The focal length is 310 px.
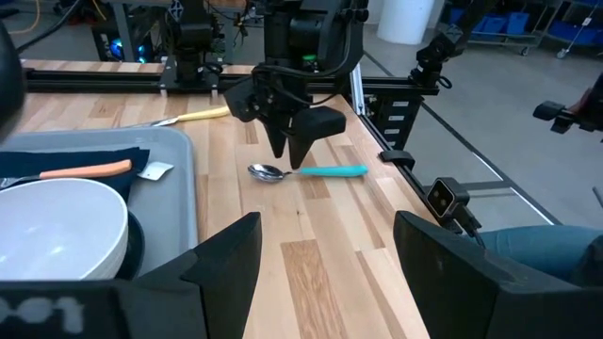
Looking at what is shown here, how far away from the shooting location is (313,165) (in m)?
0.51

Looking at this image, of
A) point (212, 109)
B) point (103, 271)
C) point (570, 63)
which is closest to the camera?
point (103, 271)

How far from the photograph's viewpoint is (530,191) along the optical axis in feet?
6.30

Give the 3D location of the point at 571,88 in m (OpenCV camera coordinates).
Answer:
(3.340, -1.058, 3.765)

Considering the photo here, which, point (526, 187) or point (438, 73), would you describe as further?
point (526, 187)

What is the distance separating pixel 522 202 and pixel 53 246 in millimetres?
2199

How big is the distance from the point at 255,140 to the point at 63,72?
1.512 feet

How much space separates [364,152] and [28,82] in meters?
0.67

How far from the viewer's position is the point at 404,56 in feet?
12.62

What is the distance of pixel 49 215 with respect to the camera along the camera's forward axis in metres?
0.30

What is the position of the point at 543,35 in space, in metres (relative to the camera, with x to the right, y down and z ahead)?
(3.792, -2.178, 4.778)

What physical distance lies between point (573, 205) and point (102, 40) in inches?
130.34

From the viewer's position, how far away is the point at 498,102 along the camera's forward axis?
10.210ft

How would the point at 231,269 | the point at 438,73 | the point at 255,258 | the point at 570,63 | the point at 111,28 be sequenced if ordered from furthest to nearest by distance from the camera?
the point at 570,63 → the point at 111,28 → the point at 438,73 → the point at 255,258 → the point at 231,269

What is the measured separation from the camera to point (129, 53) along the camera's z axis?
1846 mm

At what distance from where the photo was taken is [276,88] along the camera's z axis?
1.225ft

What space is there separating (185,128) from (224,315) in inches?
21.26

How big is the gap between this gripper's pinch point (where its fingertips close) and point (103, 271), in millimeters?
222

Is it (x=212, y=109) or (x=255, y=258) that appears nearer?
(x=255, y=258)

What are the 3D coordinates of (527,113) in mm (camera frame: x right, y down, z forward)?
(2180, -579, 2945)

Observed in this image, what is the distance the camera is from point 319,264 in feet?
1.17

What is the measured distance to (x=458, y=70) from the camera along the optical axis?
3.83 metres

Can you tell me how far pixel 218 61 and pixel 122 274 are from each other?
59.9 cm

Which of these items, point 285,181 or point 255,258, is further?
point 285,181

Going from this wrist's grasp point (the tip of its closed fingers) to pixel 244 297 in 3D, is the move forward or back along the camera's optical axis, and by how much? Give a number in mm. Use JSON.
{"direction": "back", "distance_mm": 26}

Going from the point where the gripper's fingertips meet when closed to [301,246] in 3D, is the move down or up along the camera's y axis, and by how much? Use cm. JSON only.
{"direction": "down", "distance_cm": 7.1}

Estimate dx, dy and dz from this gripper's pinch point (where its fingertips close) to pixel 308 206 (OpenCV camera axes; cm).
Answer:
(-0.3, 2.9, 32.4)
